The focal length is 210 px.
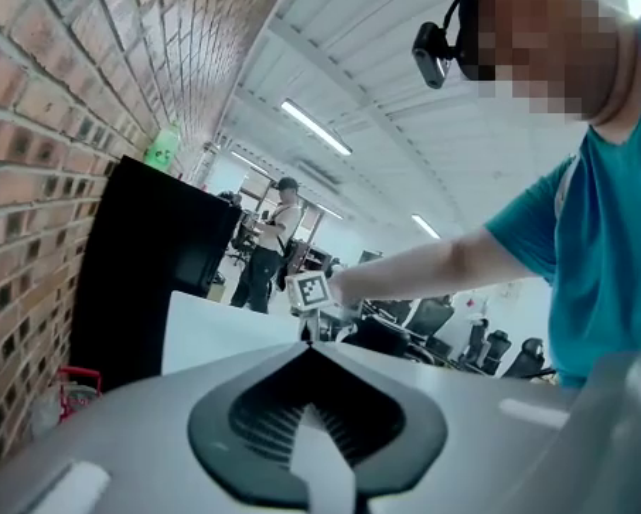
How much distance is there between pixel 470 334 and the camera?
3.114 meters

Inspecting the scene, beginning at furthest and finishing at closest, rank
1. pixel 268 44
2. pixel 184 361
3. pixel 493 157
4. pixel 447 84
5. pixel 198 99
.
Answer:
pixel 493 157, pixel 268 44, pixel 447 84, pixel 198 99, pixel 184 361

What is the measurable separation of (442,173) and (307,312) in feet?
11.606

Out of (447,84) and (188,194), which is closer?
(188,194)

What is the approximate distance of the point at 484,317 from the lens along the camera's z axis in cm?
296.6

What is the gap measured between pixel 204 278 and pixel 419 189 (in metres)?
4.055

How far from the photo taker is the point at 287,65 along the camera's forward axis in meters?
2.015

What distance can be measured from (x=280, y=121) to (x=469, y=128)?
2.862 meters

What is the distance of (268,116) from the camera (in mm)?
3108

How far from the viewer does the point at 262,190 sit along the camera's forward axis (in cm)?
463.1

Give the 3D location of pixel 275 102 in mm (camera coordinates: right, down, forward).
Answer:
(-700, -2498, 2913)

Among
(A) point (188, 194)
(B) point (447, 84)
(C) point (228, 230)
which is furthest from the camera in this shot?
(B) point (447, 84)

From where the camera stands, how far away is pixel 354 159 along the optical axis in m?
3.747

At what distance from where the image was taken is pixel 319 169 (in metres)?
4.427

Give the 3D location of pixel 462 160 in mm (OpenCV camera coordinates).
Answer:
(1952, -1273, 2492)

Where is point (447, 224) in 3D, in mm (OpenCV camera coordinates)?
(2732, -662, 4233)

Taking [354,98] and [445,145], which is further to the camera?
[445,145]

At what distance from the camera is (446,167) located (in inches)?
110.81

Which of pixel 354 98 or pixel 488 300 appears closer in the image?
pixel 354 98

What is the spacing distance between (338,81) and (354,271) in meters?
2.412

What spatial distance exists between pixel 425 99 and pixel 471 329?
3.411 m

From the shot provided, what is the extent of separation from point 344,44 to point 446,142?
1.677 metres

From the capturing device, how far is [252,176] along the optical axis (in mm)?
4487
